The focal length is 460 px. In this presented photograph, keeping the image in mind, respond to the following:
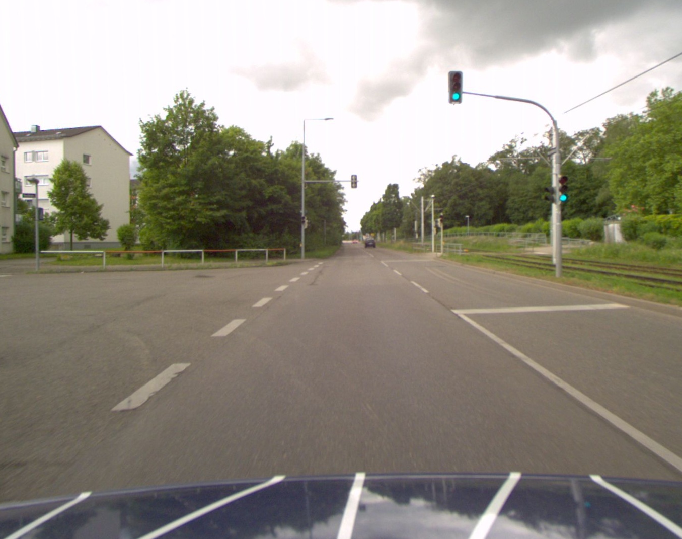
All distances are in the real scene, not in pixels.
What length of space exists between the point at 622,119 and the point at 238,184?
192 ft

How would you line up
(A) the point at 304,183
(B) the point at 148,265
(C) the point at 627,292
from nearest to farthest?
(C) the point at 627,292, (B) the point at 148,265, (A) the point at 304,183

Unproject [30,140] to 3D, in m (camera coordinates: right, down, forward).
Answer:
(-35.78, -15.01, 54.00)

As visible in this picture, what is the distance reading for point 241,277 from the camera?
19.9 metres

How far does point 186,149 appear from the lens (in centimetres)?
3060

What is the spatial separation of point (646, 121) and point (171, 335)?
71249 mm

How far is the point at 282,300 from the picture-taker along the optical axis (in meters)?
12.3

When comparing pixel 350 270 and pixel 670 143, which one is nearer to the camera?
pixel 350 270

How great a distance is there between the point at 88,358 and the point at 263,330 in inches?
108

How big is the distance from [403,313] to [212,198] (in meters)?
22.5

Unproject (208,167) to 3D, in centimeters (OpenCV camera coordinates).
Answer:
(-805, -624, 2808)

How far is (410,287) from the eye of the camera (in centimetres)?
1452

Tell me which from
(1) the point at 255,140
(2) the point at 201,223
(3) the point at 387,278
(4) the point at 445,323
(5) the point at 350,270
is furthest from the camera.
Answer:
(1) the point at 255,140

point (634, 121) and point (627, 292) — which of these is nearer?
point (627, 292)

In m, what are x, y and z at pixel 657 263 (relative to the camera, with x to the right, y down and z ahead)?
(16.01, -0.31, 22.41)

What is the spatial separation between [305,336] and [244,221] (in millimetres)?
27524

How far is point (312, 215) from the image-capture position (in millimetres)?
36813

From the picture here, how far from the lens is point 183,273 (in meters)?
22.6

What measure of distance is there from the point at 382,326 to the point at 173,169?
23.3 metres

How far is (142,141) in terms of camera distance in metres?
27.8

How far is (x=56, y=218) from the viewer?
44.2 meters

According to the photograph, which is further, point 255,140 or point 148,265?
point 255,140

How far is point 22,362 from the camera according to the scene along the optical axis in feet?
22.7
